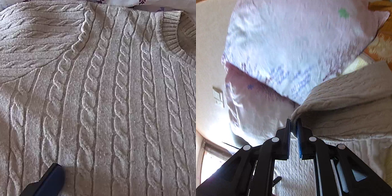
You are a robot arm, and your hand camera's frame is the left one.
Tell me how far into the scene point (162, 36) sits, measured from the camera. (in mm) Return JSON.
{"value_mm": 223}
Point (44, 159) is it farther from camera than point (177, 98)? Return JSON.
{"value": false}
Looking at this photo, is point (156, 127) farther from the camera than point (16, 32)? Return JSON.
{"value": false}
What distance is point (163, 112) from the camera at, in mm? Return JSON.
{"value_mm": 162}
